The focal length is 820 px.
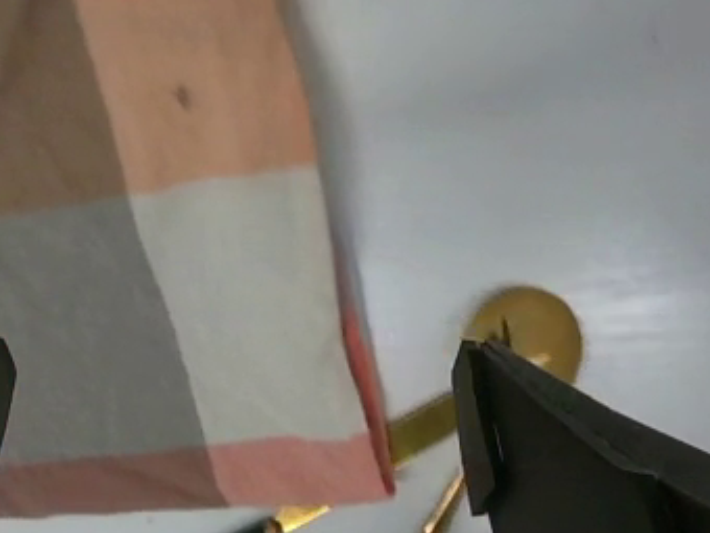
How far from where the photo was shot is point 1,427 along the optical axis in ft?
0.49

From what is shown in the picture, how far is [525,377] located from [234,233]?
0.17 m

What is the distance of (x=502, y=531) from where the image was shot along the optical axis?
13.5 centimetres

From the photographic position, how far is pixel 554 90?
255 mm

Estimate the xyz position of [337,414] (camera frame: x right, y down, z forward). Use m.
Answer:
(-0.007, 0.053, 0.298)

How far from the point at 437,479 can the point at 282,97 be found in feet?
0.51

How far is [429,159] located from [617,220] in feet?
0.20

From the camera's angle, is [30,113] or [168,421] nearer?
[30,113]

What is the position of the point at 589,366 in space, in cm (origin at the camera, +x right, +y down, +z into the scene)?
(7.9, 3.4, 29.1)

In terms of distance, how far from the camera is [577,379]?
293 millimetres

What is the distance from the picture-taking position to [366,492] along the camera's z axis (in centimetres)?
30.5

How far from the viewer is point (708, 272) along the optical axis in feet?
0.90

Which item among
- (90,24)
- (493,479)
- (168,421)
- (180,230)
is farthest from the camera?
(168,421)

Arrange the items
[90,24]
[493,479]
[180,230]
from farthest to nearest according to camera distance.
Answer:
[180,230] > [90,24] > [493,479]

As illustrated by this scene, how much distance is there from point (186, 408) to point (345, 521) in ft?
0.26

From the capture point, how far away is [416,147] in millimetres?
264

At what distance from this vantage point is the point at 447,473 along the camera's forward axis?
31.2 cm

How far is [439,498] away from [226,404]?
89mm

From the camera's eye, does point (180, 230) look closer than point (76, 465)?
Yes

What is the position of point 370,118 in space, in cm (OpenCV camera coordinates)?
(0.4, -4.7, 26.1)

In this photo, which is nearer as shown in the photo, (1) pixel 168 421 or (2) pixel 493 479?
(2) pixel 493 479

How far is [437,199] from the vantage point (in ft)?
0.89

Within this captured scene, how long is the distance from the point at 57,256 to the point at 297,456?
0.376 ft
